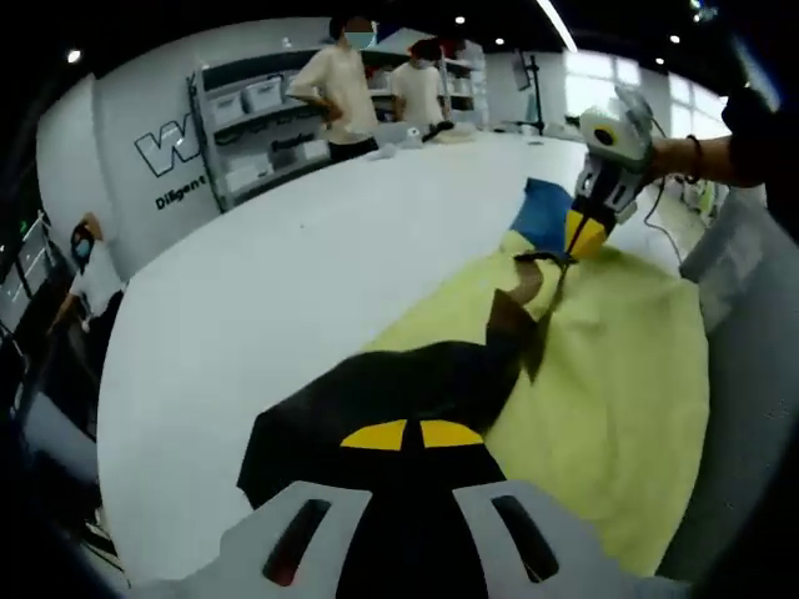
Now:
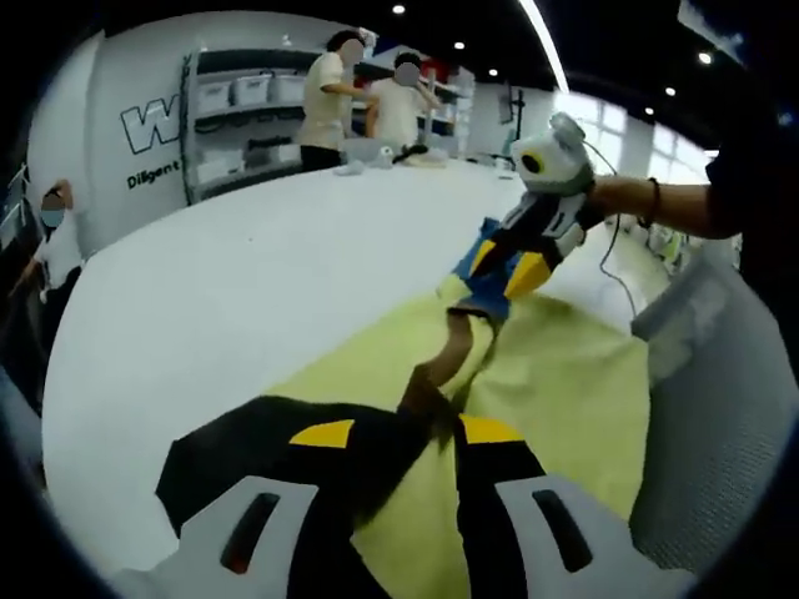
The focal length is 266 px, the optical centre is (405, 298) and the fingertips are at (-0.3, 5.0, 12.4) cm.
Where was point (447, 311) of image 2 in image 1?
[514, 259]
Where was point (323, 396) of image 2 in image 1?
[418, 342]
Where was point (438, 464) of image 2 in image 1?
[532, 394]
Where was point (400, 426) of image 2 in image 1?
[492, 356]
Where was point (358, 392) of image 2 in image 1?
[448, 333]
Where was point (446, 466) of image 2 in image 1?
[539, 394]
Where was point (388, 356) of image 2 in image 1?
[467, 304]
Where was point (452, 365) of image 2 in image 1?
[529, 293]
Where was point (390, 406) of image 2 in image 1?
[478, 340]
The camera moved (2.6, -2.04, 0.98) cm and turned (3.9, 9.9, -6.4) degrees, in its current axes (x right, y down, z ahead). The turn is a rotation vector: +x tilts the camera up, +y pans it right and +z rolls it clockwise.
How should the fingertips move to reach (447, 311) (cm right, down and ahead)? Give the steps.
In image 1: (514, 259)
Lens distortion: too large to triangulate
Estimated depth ≈ 25.8 cm
Right of the camera = (x − centre x) × depth / focal length = (447 − 405) × 25.8 / 266 = 4.1 cm
Down from the camera = (y − centre y) × depth / focal length = (311 − 298) × 25.8 / 266 = 1.3 cm
Offset = (right, down, depth) − fingertips = (4.1, 1.3, 25.8) − (-0.3, 5.0, 12.4) = (4.4, -3.7, 13.4) cm
Between the fingers? no
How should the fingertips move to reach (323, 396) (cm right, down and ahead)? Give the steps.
In image 1: (418, 342)
Lens distortion: too large to triangulate
Estimated depth ≈ 17.4 cm
Right of the camera ≈ -5.8 cm
Down from the camera ≈ 6.9 cm
Offset = (right, down, depth) − fingertips = (-5.8, 6.9, 17.4) − (-0.3, 5.0, 12.4) = (-5.5, 1.9, 5.0) cm
Between the fingers? no
